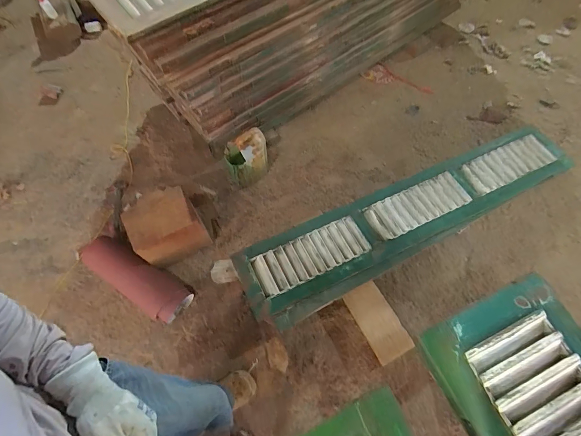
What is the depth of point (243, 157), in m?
1.403
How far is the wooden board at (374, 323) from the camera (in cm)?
127.6
